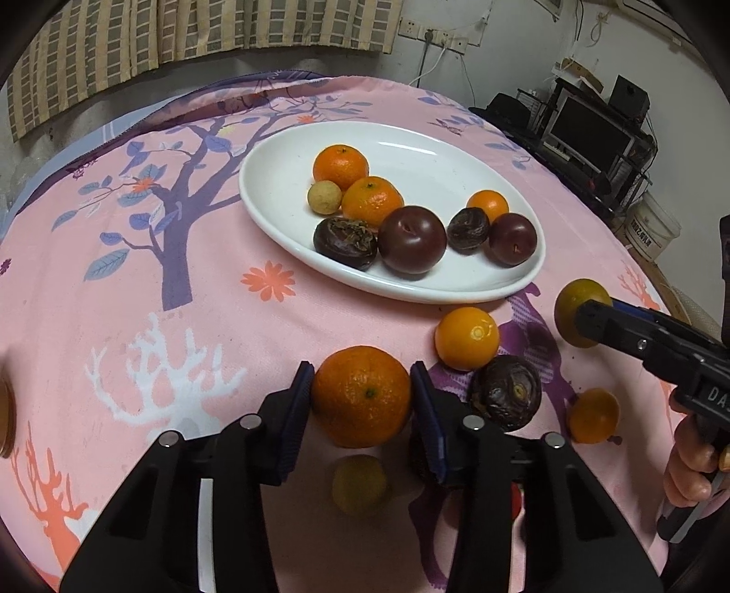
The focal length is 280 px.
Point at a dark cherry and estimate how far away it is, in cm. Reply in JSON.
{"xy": [411, 237], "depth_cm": 14.9}
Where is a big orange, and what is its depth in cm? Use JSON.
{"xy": [371, 198], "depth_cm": 17.5}
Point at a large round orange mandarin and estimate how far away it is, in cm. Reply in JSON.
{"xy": [361, 387], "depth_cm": 10.1}
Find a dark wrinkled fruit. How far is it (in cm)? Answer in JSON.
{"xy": [505, 390], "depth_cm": 12.4}
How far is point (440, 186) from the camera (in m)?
0.265
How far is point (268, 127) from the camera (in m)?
0.299
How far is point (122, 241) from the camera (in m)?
0.162
